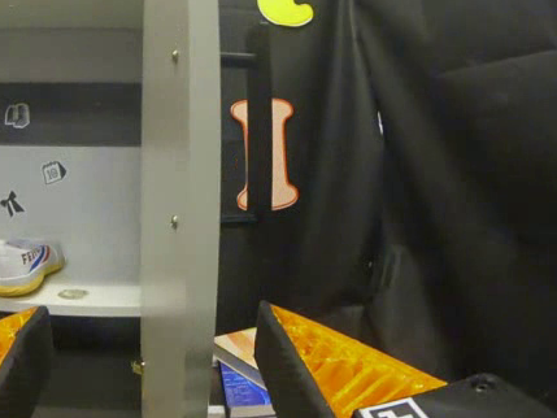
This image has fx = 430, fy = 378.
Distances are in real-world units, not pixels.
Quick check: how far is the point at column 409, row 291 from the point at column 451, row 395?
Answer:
Straight line: 38.9 inches.
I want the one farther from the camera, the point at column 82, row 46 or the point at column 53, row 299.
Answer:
It would be the point at column 82, row 46.
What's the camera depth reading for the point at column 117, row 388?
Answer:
20.1 inches from the camera.
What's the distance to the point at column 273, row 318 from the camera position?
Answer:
The point at column 273, row 318 sits about 5.9 inches away.
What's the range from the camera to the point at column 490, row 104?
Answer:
The point at column 490, row 104 sits about 29.3 inches away.
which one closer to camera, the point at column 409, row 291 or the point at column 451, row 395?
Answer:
Closer: the point at column 451, row 395
